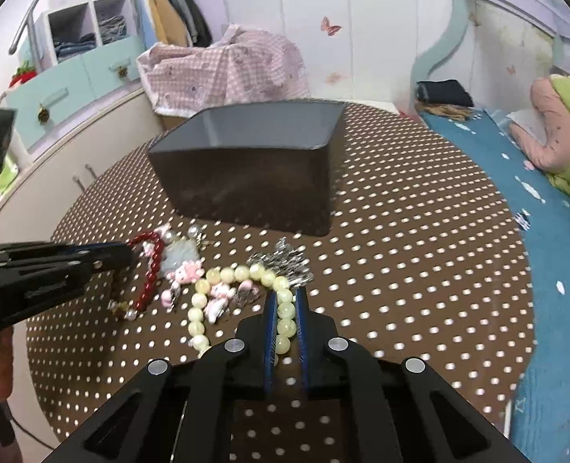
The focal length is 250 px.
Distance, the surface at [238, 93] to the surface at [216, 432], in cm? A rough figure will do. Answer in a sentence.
The segment joining the surface at [238, 93] and the surface at [216, 432] has a length of 94 centimeters.
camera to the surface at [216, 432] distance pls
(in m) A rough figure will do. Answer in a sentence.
The range from the camera to the surface at [216, 432] is 0.04 meters.
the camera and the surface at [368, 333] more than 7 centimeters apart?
yes
